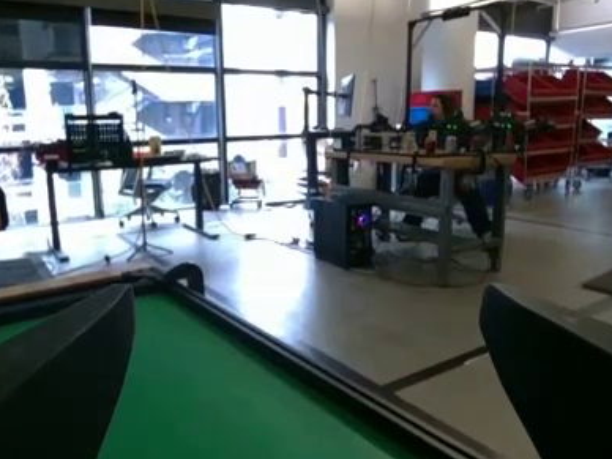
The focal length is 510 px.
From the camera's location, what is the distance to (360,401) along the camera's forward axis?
18.02 inches

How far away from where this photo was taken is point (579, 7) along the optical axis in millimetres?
5398

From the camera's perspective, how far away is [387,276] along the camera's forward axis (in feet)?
10.812

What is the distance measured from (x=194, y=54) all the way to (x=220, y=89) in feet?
1.280

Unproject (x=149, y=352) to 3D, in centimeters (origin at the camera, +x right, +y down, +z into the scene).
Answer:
(-17.9, 14.0, 57.3)

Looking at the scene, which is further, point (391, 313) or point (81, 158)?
point (81, 158)

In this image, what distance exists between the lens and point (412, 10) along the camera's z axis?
4.741 meters

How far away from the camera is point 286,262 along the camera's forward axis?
3616 millimetres

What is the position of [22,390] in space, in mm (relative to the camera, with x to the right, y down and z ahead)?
(-37, 21, 64)

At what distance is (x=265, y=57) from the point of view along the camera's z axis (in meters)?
5.036

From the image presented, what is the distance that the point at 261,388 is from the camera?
1.621 ft

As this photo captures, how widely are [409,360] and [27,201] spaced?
344.2 centimetres

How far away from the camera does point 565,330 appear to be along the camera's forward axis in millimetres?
85

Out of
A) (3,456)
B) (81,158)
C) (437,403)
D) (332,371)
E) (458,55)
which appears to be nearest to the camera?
(3,456)

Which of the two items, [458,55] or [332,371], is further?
[458,55]

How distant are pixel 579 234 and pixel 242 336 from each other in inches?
168.16

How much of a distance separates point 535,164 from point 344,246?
200.4cm

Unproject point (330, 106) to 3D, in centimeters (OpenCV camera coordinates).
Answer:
(22.6, -118.6, 496.6)

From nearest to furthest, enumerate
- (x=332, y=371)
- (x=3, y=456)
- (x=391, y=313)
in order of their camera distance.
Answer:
(x=3, y=456) < (x=332, y=371) < (x=391, y=313)

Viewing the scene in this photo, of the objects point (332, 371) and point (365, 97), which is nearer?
point (332, 371)

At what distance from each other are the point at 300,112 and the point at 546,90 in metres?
2.218

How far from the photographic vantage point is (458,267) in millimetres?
3467

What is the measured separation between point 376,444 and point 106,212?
4.463m
